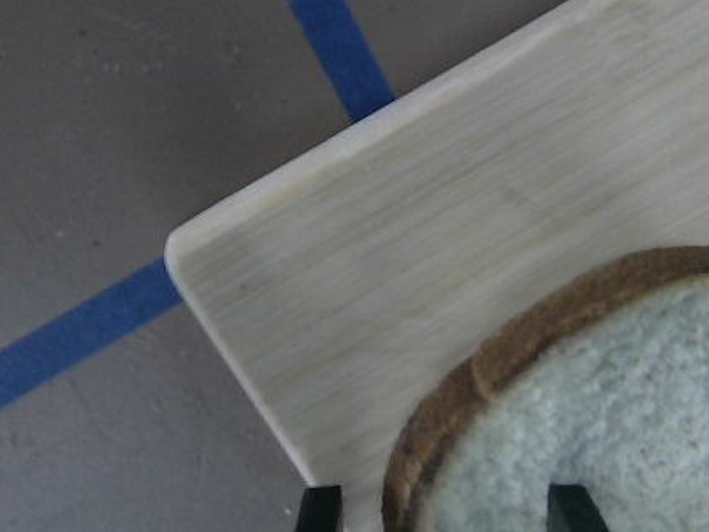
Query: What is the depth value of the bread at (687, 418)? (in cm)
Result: 15.2 cm
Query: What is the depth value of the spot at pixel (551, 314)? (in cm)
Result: 14.9 cm
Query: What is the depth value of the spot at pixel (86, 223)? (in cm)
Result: 15.1 cm
